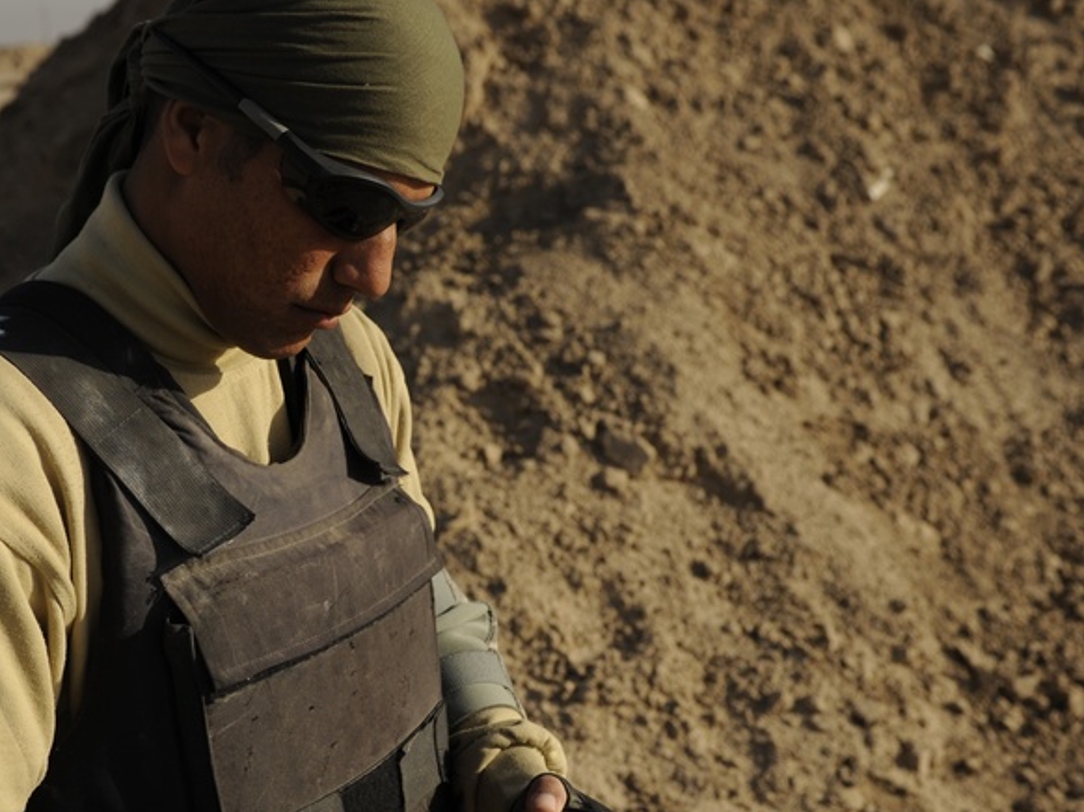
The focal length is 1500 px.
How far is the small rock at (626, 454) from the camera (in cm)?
450.4
